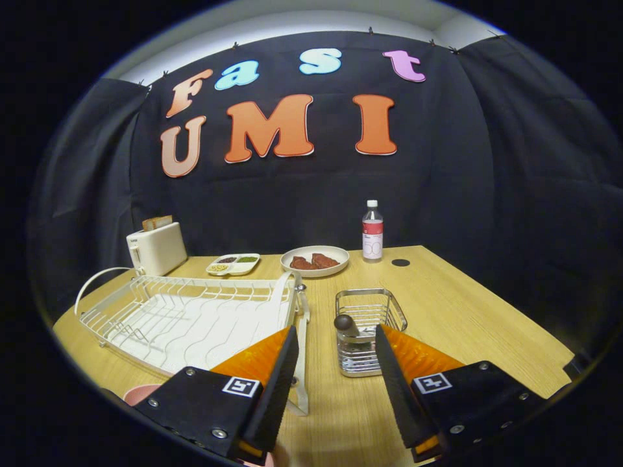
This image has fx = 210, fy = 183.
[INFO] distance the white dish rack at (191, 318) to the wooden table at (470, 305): 0.513 m.
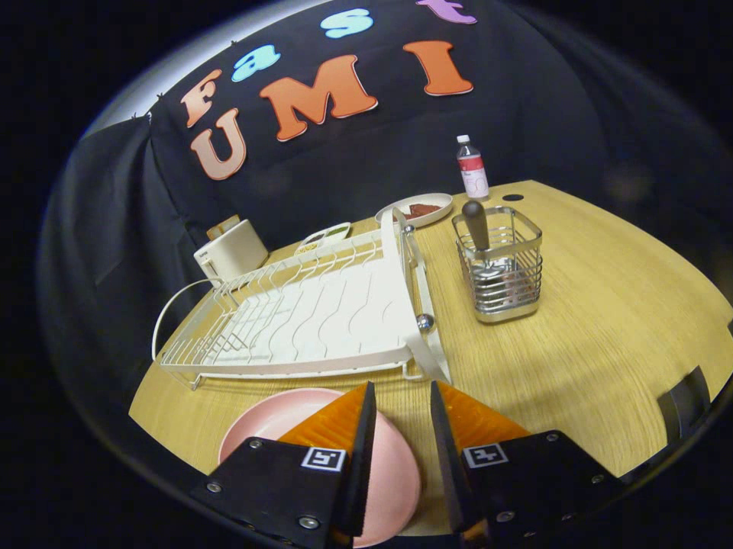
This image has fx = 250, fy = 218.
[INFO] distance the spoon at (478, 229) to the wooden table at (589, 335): 0.172 m.
